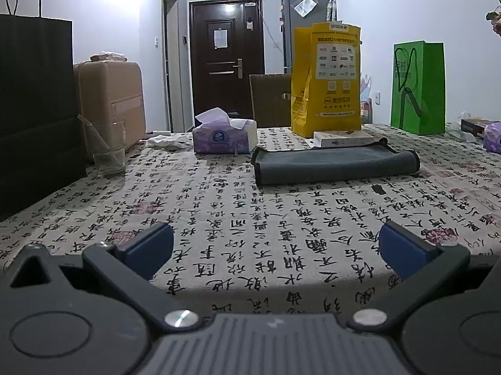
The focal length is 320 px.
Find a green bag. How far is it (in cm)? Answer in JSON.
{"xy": [419, 110], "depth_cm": 85.3}
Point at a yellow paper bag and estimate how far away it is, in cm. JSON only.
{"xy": [325, 79], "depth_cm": 82.3}
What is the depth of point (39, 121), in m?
0.452
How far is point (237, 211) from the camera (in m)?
0.427
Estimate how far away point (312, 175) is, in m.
0.522
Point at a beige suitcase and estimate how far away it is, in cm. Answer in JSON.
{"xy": [107, 87], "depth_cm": 62.3}
